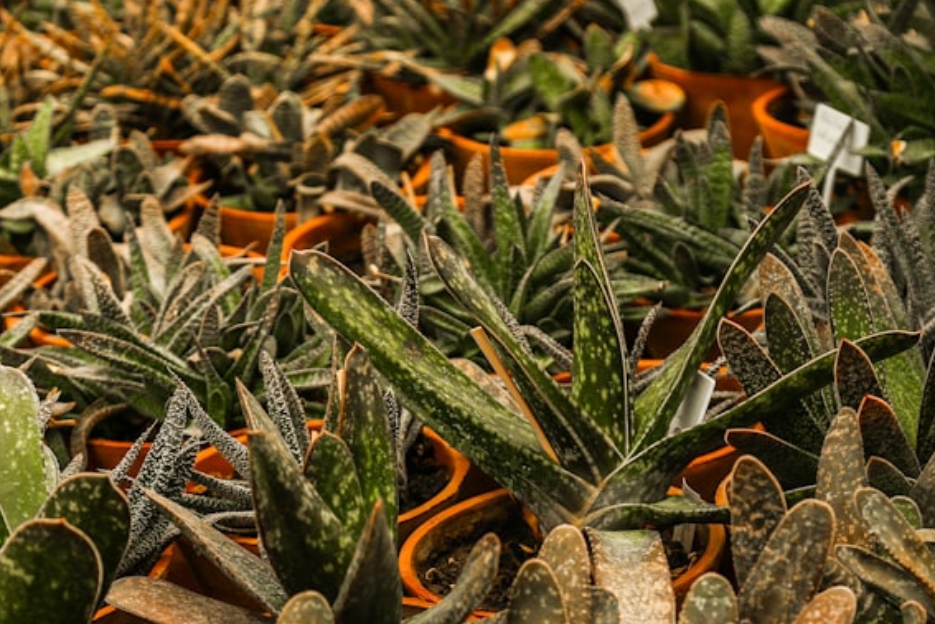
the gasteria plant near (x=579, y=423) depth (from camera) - 88 cm
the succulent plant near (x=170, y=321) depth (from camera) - 107 cm
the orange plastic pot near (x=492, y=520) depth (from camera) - 97 cm
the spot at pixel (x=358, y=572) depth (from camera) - 80 cm
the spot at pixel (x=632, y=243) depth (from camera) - 114 cm
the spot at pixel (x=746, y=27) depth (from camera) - 141 cm
